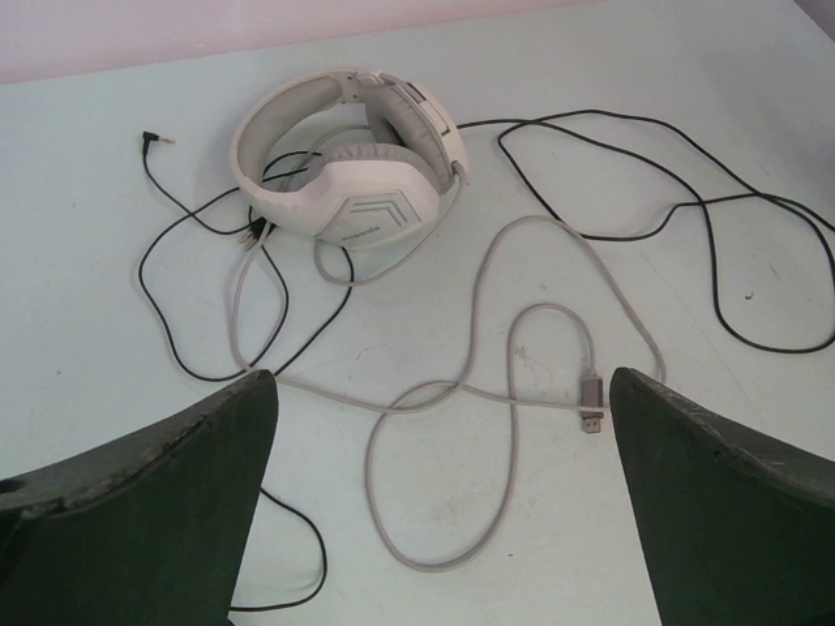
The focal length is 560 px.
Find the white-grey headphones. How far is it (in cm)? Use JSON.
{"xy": [365, 201], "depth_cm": 44.1}
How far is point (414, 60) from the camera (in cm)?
64.1
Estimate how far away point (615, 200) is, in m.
0.578
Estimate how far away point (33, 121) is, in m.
0.541
